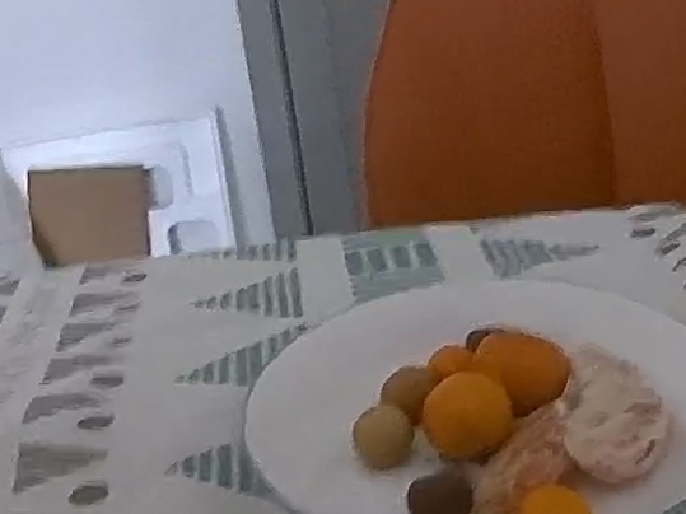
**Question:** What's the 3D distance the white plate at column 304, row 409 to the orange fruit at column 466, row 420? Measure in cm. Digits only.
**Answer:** 7.4

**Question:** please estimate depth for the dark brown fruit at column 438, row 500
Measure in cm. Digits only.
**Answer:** 35.4

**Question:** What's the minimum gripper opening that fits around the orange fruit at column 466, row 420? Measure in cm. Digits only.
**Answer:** 3.8

